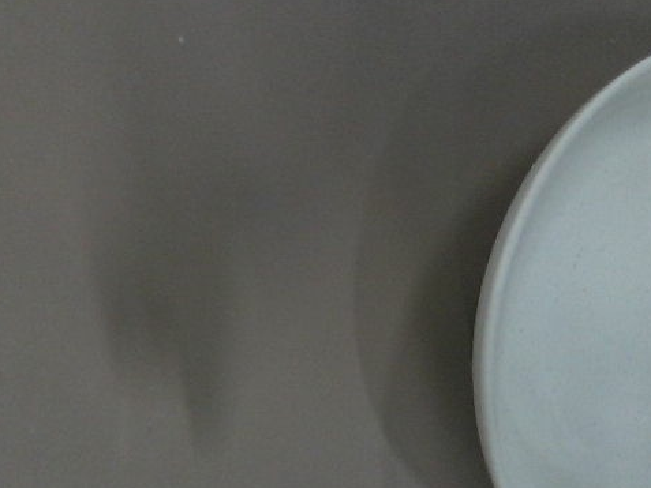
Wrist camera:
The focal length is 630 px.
The scene depth at the point at (466, 232) is 0.21 meters.
The distance from the camera to the point at (122, 443) comes out to 0.17 meters.
Along the camera's viewing axis, the point at (359, 177) is 0.19 meters out.
distance from the point at (359, 237) to the point at (105, 198) is roughly 0.08 meters
Of the two, the point at (105, 198) and the point at (295, 405), the one nearest the camera is the point at (105, 198).
Relative to the camera, the point at (275, 370) sits at a depth of 0.19 meters.
The point at (359, 177) lies at a distance from the point at (122, 443) of about 0.10 meters.
